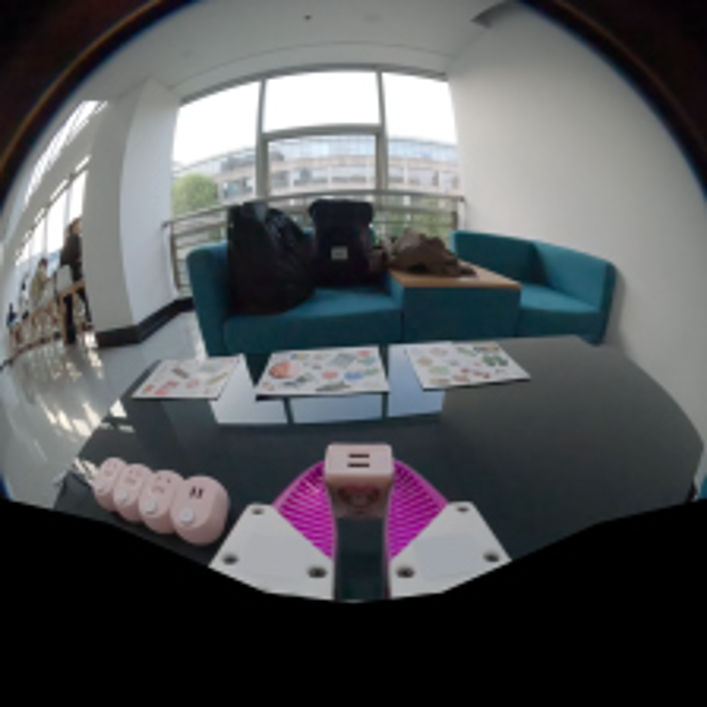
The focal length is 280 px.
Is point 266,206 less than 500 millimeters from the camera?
No
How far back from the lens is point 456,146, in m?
Somewhere near 2.168 meters.
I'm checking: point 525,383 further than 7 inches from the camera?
Yes
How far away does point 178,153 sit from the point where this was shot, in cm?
It's roughly 200.2 centimeters from the lens.
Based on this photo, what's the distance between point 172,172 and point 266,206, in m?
I'd say 2.696 meters.
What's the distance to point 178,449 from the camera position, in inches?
It's about 11.4 inches away.
